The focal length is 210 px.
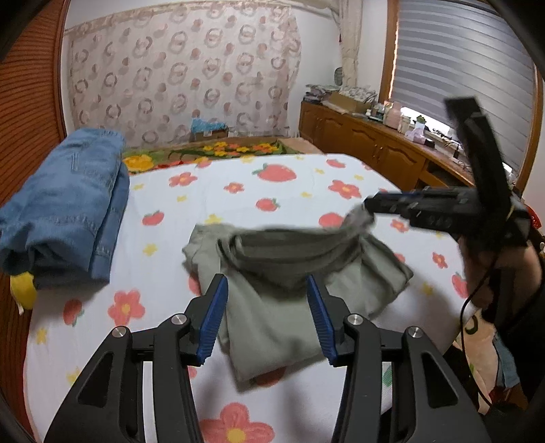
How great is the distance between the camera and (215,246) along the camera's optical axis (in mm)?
209

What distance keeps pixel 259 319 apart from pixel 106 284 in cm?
17.5

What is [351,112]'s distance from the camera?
5.030 ft

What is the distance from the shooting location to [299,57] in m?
1.63

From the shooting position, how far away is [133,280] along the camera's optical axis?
0.19 meters

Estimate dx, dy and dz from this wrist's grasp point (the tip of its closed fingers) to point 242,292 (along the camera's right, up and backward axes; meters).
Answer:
(-0.020, -0.016, -0.035)

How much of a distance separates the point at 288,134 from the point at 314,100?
1.625 ft

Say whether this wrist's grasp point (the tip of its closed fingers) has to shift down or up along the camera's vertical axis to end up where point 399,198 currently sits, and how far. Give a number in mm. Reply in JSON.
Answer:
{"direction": "up", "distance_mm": 66}

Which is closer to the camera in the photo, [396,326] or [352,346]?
[352,346]

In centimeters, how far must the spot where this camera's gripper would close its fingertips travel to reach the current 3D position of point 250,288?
4.1

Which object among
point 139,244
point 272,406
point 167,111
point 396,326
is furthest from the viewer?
point 167,111

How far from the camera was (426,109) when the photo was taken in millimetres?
1177

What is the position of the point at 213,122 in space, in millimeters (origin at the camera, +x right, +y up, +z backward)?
(-521, 1040, -1829)

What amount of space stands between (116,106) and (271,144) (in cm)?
150.5

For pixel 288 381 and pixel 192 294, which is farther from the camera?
pixel 192 294

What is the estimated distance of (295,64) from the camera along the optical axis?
166.9 cm

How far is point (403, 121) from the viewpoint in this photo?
1.26m

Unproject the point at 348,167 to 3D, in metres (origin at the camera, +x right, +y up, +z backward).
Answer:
(0.195, 0.150, -0.464)

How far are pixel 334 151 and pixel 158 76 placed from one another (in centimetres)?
177.7

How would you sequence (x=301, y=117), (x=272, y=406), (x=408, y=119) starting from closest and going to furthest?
1. (x=272, y=406)
2. (x=408, y=119)
3. (x=301, y=117)

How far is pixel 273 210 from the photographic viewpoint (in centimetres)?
30.4

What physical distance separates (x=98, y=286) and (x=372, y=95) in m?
2.18

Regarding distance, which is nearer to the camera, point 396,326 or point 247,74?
point 396,326

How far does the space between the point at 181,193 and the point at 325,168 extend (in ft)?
1.00

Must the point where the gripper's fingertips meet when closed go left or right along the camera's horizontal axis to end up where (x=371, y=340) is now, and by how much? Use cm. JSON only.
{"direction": "right", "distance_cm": 3.7}

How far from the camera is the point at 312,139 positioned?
2.02 meters

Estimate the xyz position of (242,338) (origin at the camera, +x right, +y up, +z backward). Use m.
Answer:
(-0.017, -0.077, -0.136)
